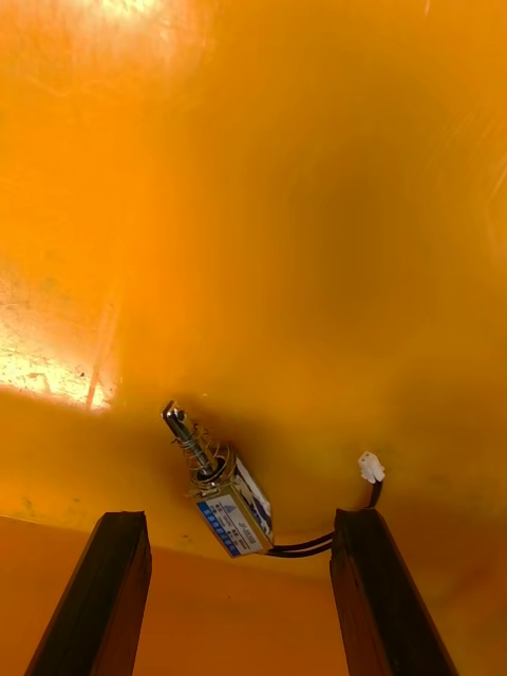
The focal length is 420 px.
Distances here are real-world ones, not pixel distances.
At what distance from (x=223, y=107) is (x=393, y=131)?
3.3cm

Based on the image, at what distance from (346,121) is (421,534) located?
133mm

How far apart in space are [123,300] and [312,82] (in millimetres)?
59

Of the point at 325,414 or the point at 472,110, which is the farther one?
the point at 325,414

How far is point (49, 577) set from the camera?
4.83 inches

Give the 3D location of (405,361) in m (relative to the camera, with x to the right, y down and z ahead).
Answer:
(0.041, 0.009, 0.106)

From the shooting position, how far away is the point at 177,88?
0.245 ft

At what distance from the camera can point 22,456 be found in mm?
117

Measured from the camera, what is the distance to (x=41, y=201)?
3.28 inches

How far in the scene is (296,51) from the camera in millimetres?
73

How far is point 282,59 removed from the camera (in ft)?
0.240

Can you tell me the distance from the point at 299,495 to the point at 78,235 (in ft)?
0.322

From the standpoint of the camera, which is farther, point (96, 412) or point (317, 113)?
point (96, 412)

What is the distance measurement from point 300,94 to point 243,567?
14.6 centimetres

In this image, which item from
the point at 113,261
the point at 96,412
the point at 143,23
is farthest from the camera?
the point at 96,412

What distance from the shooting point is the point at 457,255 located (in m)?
0.092

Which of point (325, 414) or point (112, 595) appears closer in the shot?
point (112, 595)

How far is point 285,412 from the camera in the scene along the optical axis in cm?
11.2

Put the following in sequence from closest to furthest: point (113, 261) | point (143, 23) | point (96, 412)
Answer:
point (143, 23)
point (113, 261)
point (96, 412)

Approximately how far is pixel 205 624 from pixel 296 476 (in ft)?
0.182

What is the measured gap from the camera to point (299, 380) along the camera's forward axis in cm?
10.8

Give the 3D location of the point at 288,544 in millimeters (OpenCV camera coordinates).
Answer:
(15, 74, 141)

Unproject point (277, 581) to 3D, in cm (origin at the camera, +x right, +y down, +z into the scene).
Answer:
(1.2, 9.1, 14.8)
